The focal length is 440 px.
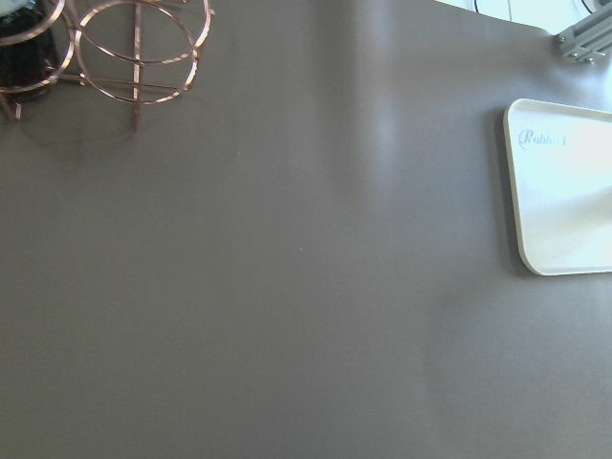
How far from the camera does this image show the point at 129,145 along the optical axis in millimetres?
380

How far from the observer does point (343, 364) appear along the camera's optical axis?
1.380 ft

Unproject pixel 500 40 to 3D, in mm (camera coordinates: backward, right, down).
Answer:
(-578, 253, -249)

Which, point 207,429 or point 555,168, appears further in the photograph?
point 555,168

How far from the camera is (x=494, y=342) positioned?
493 millimetres

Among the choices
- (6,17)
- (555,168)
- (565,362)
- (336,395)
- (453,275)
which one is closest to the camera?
(6,17)

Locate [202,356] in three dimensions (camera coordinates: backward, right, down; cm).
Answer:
(-37.4, -8.8, 10.4)

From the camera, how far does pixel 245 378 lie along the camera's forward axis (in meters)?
0.385

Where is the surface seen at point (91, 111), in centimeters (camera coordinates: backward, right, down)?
(-37.3, -18.1, -10.1)

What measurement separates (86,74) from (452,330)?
42.7cm

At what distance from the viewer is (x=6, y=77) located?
1.012ft

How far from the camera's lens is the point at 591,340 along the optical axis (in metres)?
0.550

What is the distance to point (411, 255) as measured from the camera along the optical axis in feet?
1.542

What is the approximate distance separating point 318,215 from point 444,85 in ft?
0.775

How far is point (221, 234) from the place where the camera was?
39.7cm

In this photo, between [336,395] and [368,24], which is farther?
[368,24]

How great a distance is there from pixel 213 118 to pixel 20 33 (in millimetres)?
169

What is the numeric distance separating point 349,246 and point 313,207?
0.053m

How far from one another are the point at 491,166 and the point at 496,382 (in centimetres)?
24.9

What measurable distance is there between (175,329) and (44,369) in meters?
0.097

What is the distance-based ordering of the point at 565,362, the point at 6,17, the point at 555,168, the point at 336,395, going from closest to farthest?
the point at 6,17, the point at 336,395, the point at 565,362, the point at 555,168

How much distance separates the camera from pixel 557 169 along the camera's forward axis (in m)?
0.575

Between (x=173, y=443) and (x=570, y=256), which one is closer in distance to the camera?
(x=173, y=443)
